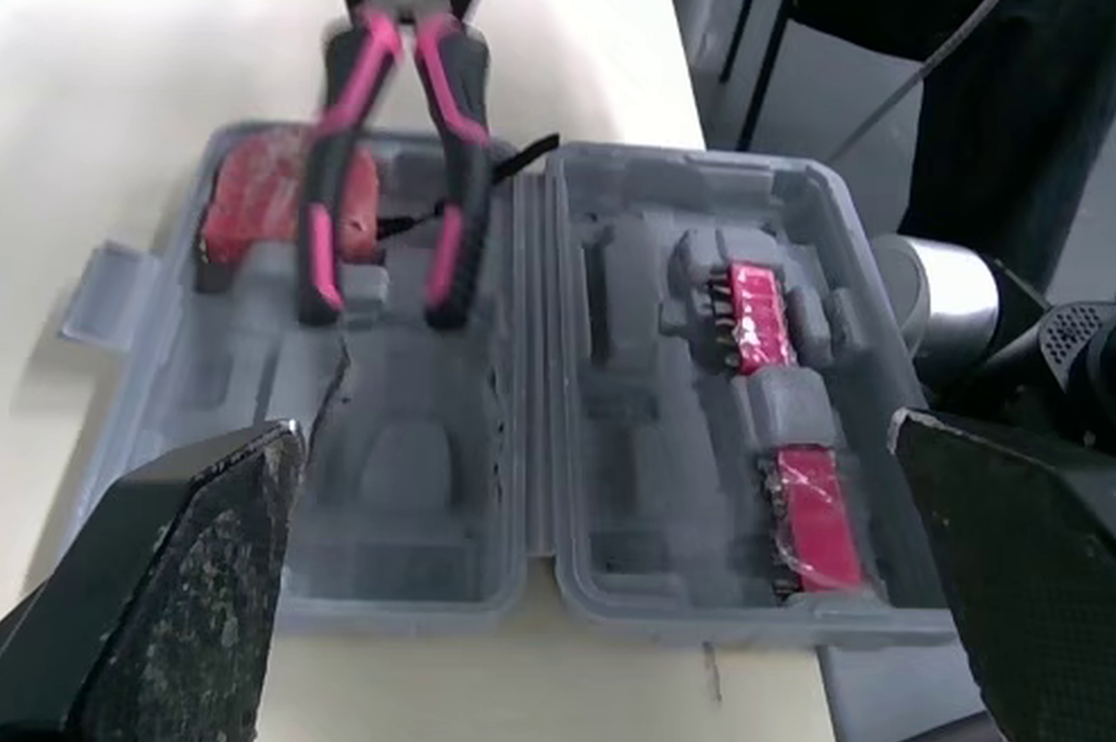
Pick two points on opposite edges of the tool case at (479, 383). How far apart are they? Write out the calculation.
Actual size ≈ 24.5 cm
Edges: (124, 373), (922, 396)
Size in pixels = √((922 − 124)² + (396 − 373)²) = 798 px
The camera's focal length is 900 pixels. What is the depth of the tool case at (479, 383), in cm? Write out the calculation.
Depth = focal length × actual size ÷ size in pixels = 900 × 24.5 ÷ 798 = 27.6 cm
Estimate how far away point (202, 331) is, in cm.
28.0
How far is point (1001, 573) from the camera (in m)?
0.083
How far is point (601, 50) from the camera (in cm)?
42.5
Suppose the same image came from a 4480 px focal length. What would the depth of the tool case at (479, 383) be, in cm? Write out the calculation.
Depth = focal length × actual size ÷ size in pixels = 4480 × 24.5 ÷ 798 = 137.5 cm
